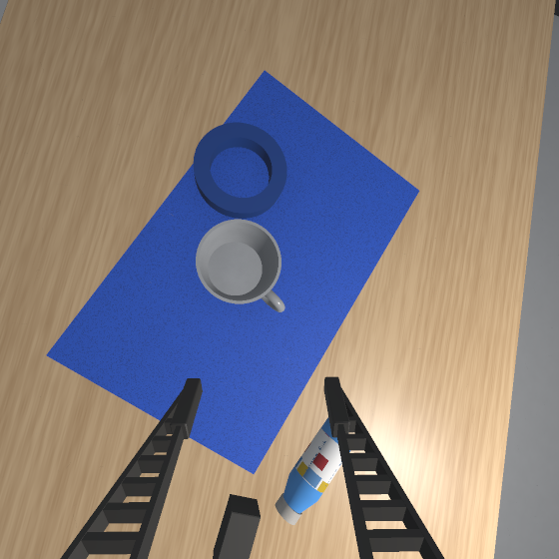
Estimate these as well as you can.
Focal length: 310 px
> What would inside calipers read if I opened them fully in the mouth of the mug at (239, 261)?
82 millimetres
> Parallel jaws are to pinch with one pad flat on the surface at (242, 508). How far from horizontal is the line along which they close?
1°
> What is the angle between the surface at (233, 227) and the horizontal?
86°
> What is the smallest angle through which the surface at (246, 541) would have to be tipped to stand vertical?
90°
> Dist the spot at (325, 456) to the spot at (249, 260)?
249 millimetres
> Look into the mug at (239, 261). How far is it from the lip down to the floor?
69 millimetres
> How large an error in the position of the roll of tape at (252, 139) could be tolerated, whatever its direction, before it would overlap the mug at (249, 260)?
25 millimetres
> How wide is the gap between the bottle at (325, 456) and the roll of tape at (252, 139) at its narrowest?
269 millimetres
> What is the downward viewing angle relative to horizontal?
77°
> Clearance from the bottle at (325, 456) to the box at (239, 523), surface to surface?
19 millimetres
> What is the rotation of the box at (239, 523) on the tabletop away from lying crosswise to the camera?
73°
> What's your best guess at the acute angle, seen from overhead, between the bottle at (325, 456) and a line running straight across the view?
51°
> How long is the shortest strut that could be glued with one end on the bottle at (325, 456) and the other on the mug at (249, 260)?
148 millimetres
